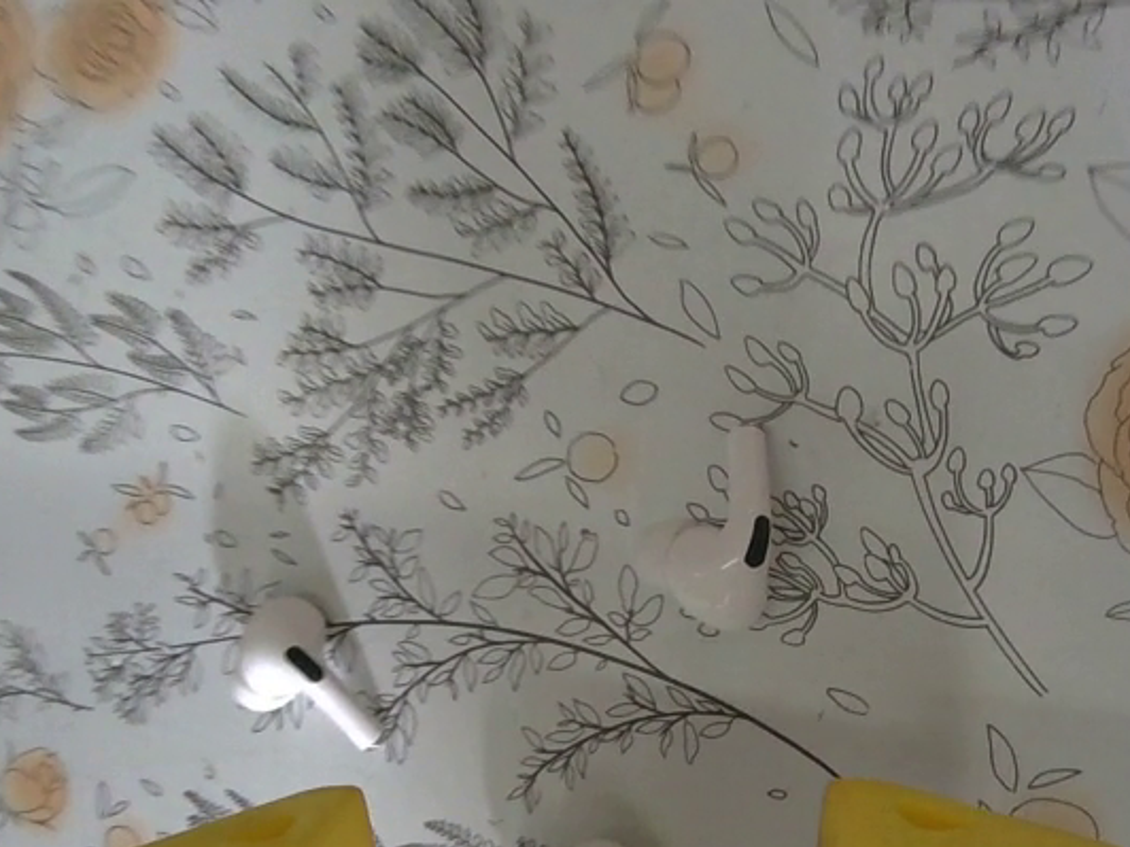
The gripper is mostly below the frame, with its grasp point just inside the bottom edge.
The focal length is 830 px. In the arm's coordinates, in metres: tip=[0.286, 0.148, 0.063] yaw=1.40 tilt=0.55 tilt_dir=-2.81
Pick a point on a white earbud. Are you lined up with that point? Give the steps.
White earbud: pixel (714, 567)
Going straight down, the gripper lands at: (676, 725)
Offset right in the picture ≈ 0.008 m
Offset up in the picture ≈ 0.028 m
Picture right, in the arm's axes = (cos(yaw), sin(yaw)) = (cos(1.40), sin(1.40)) = (0.170, 0.985)
Picture up, in the arm's axes = (-sin(yaw), cos(yaw)) = (-0.985, 0.170)
Move = offset right × picture right + offset up × picture up = 0.008 × (0.170, 0.985) + 0.028 × (-0.985, 0.170) = (-0.026, 0.013) m
Target = tip + move = (0.286, 0.148) + (-0.026, 0.013) = (0.260, 0.161) m
Distance to move = √((-0.026)² + 0.013²) = 0.029 m
Lined up (within 0.02 m)? 0.029 ≥ 0.02, so no
